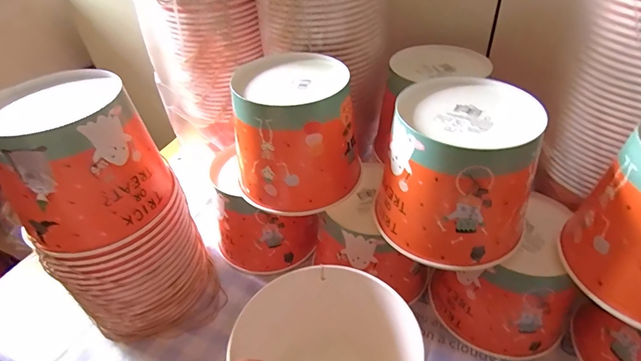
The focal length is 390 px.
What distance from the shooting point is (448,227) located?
365 mm

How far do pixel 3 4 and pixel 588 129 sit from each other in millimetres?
1231

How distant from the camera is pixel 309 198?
449 mm

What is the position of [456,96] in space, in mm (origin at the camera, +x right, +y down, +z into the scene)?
(138, -85, 396)

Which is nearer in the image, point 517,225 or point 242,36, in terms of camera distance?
point 517,225

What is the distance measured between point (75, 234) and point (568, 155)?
1.802 ft

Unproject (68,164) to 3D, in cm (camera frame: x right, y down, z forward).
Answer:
(-22.6, -1.5, 35.2)

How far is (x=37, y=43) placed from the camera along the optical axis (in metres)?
1.136

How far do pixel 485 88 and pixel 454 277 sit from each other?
0.219 metres

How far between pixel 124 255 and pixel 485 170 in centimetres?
37.2

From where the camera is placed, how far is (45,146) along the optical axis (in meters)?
0.336

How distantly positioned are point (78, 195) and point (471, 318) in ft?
1.419

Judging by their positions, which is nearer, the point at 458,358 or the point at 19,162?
the point at 19,162

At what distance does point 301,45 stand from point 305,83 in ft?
0.286

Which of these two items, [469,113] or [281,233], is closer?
[469,113]

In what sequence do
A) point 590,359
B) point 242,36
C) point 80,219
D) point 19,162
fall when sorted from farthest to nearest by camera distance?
point 242,36
point 590,359
point 80,219
point 19,162

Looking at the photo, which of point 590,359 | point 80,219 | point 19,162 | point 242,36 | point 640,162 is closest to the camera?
point 640,162

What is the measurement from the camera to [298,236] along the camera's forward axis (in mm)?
554

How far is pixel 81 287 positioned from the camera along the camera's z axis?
43.1cm

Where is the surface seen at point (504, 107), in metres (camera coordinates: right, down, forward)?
(0.174, -0.069, 0.370)

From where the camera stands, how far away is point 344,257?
468mm

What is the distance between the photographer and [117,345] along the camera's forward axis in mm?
487

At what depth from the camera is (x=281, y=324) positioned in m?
0.384
